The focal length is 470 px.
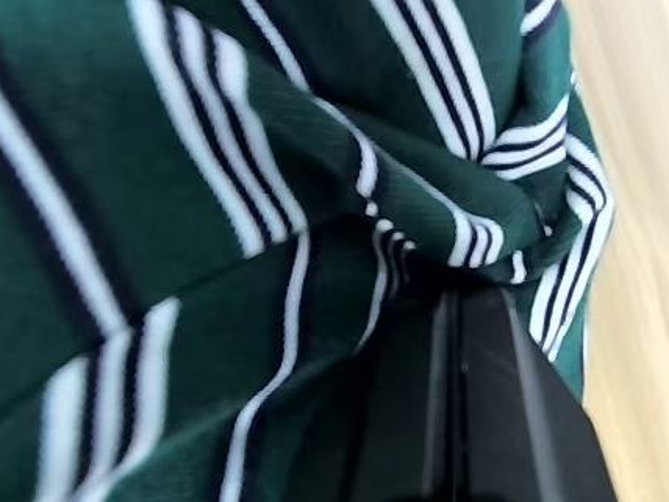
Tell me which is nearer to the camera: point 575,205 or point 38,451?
point 38,451

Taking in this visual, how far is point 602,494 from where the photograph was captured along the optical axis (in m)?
0.051

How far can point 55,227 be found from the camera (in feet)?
0.220

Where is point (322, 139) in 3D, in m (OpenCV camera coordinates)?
(-0.002, -0.017, 0.072)

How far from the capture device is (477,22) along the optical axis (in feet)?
0.278

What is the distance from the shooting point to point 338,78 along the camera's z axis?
8.1 centimetres

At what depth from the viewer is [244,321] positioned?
0.239ft

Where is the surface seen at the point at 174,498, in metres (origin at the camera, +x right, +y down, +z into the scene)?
(-0.022, 0.035, 0.071)

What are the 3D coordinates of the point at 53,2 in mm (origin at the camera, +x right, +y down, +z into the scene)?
(-35, -32, 66)

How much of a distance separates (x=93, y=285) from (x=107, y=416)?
0.018 meters

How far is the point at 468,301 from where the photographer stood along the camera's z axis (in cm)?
7.7

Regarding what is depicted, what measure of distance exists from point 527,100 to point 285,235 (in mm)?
63

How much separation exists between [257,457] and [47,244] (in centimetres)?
4.1

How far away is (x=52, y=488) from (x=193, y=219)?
0.039 m

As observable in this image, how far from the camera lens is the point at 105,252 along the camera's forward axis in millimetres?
69

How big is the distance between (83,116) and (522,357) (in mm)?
68

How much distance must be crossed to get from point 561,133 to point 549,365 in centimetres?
6.0

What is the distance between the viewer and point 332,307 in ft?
0.249

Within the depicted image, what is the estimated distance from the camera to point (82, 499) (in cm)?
6.8
